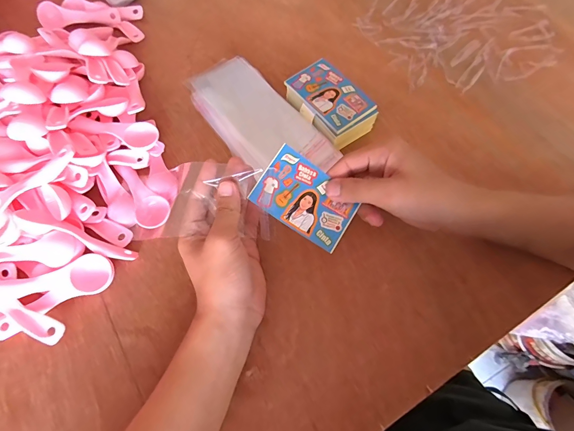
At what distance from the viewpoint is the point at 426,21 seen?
0.489 m

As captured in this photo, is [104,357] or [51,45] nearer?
[104,357]

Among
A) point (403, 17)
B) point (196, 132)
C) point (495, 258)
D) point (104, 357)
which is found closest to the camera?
point (104, 357)

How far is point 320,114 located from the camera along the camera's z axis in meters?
0.357

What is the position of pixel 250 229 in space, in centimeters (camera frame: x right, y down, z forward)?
(-3.8, 1.5, 33.0)

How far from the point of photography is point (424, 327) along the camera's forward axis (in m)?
0.311

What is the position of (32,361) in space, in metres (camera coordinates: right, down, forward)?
(-0.228, 0.131, 0.276)

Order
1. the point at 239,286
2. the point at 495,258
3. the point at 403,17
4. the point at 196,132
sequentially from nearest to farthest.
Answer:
1. the point at 239,286
2. the point at 495,258
3. the point at 196,132
4. the point at 403,17

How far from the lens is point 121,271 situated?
12.20 inches

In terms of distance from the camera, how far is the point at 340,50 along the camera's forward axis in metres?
0.455

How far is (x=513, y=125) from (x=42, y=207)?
0.550 m

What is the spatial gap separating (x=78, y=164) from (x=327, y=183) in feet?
0.798

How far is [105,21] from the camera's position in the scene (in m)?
0.450

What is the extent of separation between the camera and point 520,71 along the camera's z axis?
463 millimetres

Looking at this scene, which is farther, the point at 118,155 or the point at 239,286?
the point at 118,155

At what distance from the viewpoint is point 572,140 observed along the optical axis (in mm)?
414

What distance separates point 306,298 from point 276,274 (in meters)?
0.038

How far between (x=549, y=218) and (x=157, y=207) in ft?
1.167

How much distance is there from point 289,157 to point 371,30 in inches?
12.19

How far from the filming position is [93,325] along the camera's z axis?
0.290 m

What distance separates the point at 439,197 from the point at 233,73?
29.0 centimetres

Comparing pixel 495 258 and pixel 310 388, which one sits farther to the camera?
pixel 495 258

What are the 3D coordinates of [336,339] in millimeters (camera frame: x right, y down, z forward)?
(45, 115, 301)
